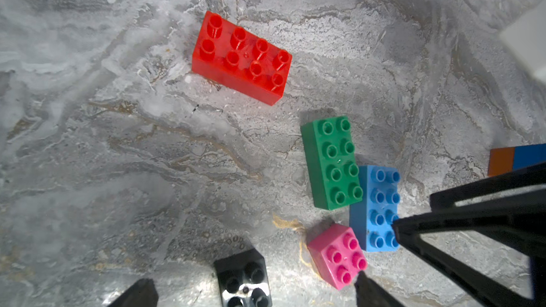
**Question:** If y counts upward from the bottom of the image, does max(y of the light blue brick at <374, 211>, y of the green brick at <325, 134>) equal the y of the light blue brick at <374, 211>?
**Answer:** No.

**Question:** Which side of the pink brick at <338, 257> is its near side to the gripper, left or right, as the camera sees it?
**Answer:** Left.

